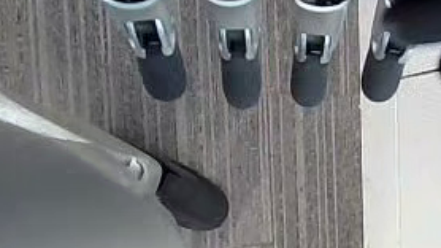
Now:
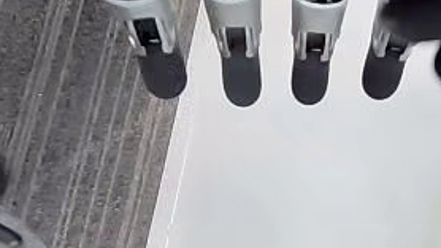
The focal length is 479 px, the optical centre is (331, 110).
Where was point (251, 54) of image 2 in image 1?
on the gripper
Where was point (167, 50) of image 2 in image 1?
on the gripper
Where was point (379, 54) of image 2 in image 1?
on the gripper
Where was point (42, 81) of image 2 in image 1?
out of view
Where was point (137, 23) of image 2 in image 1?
on the gripper
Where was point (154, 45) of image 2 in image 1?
on the gripper
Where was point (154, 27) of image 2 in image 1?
on the gripper
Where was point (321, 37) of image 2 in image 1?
on the gripper
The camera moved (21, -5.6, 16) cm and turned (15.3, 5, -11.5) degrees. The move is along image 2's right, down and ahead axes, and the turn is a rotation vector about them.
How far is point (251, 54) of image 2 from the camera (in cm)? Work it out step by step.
Same point in image 1: it moves with the camera, so can't triangulate
Depth ≈ 17.7 cm
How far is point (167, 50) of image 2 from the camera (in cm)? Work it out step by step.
Same point in image 1: it moves with the camera, so can't triangulate
Depth ≈ 14.7 cm
